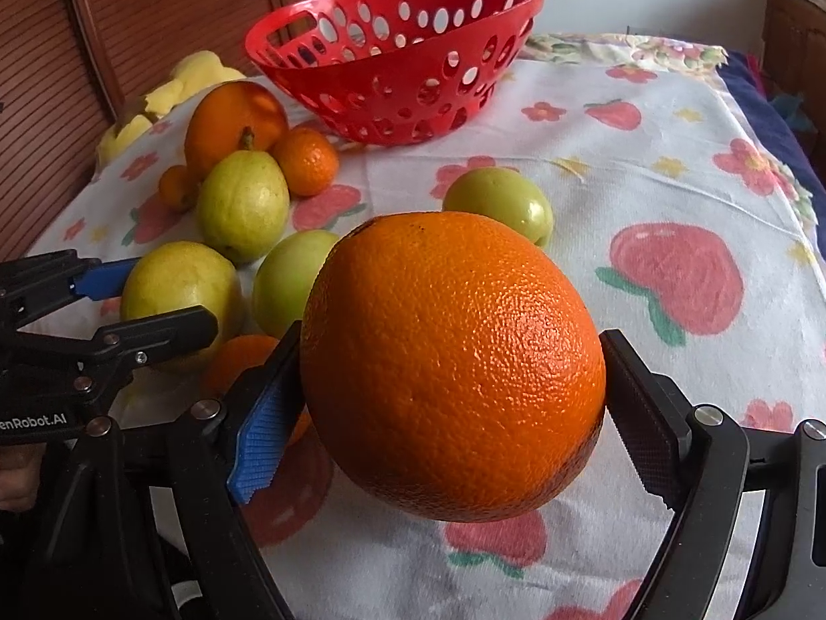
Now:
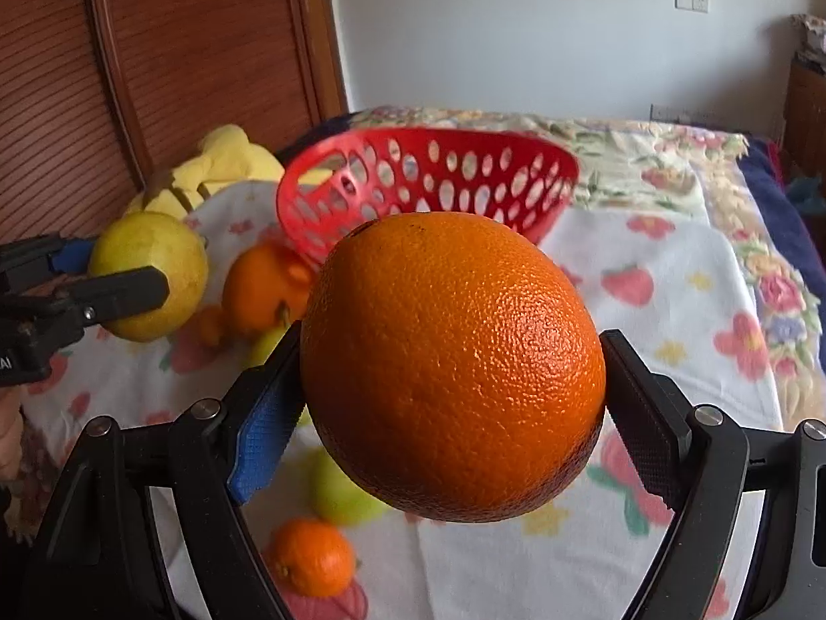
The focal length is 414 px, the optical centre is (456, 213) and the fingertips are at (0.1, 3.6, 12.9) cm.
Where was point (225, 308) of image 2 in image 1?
[188, 159]
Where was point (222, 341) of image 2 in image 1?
[186, 200]
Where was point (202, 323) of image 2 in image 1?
[166, 185]
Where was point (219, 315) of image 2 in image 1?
[183, 173]
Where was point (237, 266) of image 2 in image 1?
[198, 110]
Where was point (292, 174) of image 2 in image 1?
[261, 31]
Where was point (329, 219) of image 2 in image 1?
[298, 70]
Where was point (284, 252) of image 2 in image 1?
[250, 86]
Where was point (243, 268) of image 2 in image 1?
[205, 108]
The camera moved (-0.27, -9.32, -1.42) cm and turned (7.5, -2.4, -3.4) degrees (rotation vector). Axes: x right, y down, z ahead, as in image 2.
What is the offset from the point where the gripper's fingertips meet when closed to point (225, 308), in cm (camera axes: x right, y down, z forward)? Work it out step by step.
In image 1: (188, 159)
Lens distortion: too large to triangulate
Depth ≈ 26.9 cm
Right of the camera ≈ -17.2 cm
Down from the camera ≈ 7.1 cm
From the fingertips = (right, down, depth) - fingertips = (-17.2, 7.1, 26.9) - (0.1, 3.6, 12.9) = (-17.3, 3.5, 14.0) cm
Is that point where the fingertips would close? no
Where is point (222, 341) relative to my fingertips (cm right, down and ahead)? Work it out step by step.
In image 1: (186, 200)
Lens distortion: too large to triangulate
Depth ≈ 28.8 cm
Right of the camera ≈ -19.2 cm
Down from the camera ≈ 10.5 cm
From the fingertips = (right, down, depth) - fingertips = (-19.2, 10.5, 28.8) - (0.1, 3.6, 12.9) = (-19.3, 6.9, 15.9) cm
Is that point where the fingertips would close? no
